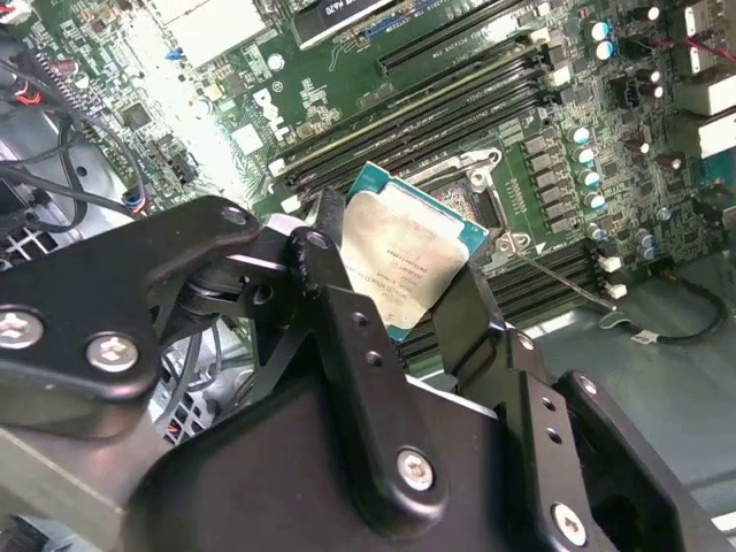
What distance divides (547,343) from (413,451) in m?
0.256

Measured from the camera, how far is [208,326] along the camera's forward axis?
100 mm

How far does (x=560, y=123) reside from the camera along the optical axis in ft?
0.803

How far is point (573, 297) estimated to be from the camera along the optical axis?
29.4cm

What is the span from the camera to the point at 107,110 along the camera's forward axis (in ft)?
0.771

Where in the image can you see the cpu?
(404, 260)

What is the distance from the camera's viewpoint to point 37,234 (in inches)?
10.38

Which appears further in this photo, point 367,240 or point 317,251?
point 367,240

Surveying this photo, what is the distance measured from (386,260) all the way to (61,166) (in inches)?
8.21

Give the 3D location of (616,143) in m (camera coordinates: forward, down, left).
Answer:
(0.251, -0.072, -0.139)

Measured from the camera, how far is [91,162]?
0.259 m

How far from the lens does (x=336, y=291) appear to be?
0.090 m

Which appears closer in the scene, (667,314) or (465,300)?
(465,300)

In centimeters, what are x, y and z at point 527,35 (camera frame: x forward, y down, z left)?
(21.3, -11.3, -7.6)

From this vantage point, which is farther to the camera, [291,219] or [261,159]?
[261,159]

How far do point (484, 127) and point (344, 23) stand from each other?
0.365 ft

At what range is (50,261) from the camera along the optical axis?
6.8 cm
